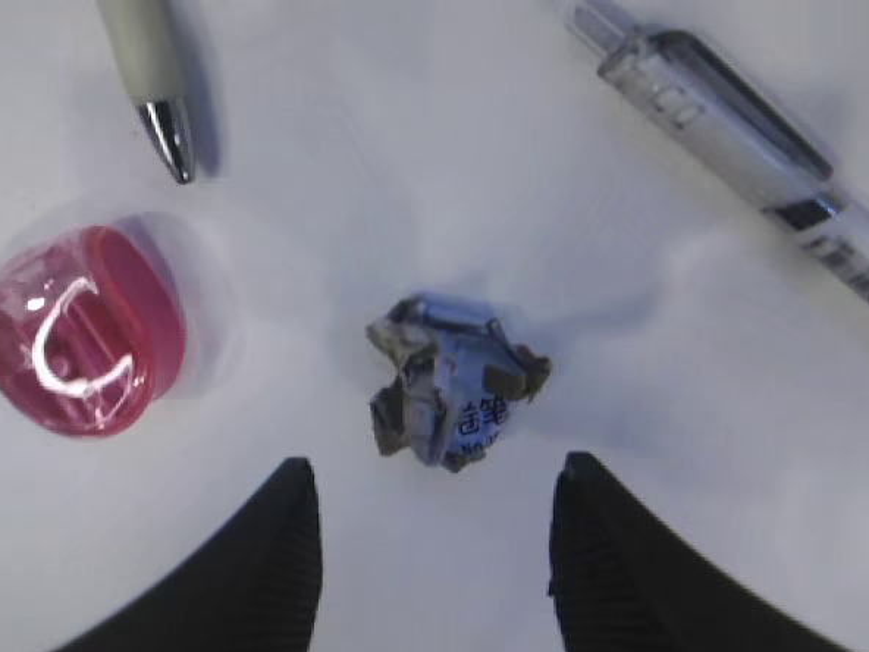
how far from the crumpled paper wad are the gripper tips right now
Answer in inches. Roughly is fine.
Approximately 1 inch.
What does the arm have to do, in the gripper's frame, to bring its fingertips to the translucent pink plastic sharpener? Answer in inches. Roughly is fine.
3 inches to the left, 0 inches up, 1 inch forward.
